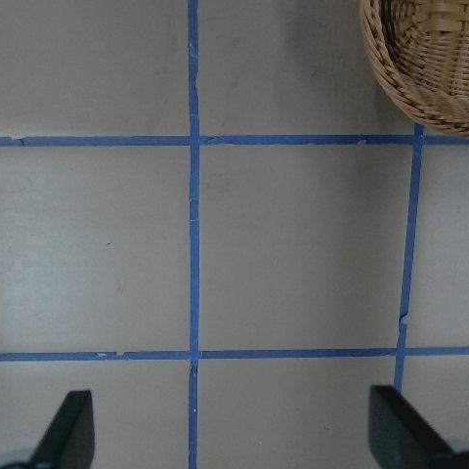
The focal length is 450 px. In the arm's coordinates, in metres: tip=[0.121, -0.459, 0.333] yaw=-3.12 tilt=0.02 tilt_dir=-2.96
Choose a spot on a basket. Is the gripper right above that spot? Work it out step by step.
Basket: pixel (434, 51)
Going straight down, the gripper lands at: (200, 254)
Gap right in the image ≈ 0.236 m
Gap up in the image ≈ 0.203 m
Image right, in the arm's axes = (cos(yaw), sin(yaw)) = (cos(-3.12), sin(-3.12)) = (-1.000, -0.022)
Image up, in the arm's axes = (-sin(yaw), cos(yaw)) = (0.022, -1.000)
Move = gap right * image right + gap up * image up = 0.236 * (-1.000, -0.022) + 0.203 * (0.022, -1.000) = (-0.232, -0.208) m
Target = tip + move = (0.121, -0.459) + (-0.232, -0.208) = (-0.111, -0.667) m
Distance to move = sqrt((-0.232)^2 + (-0.208)^2) = 0.312 m
Lined up (within 0.02 m)? 0.312 >= 0.02, so no
